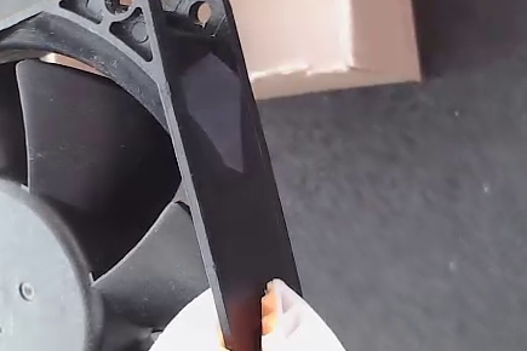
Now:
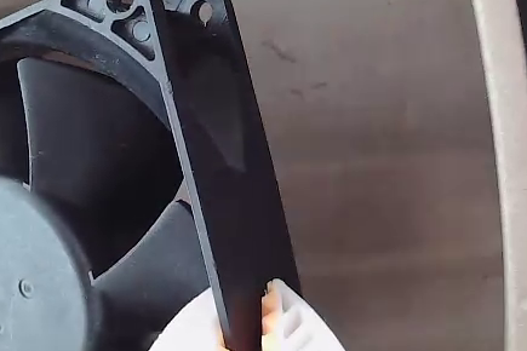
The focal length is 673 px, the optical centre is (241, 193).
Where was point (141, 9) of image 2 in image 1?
moved
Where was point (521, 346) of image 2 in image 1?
out of view
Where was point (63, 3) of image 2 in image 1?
moved
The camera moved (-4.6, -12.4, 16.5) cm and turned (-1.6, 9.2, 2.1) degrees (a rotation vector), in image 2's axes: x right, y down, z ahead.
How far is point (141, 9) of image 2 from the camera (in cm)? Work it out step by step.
Match in image 1: it moved, so can't triangulate
Depth ≈ 11.9 cm
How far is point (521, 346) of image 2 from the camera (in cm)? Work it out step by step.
Match in image 1: out of view, so can't triangulate
Depth ≈ 8.9 cm
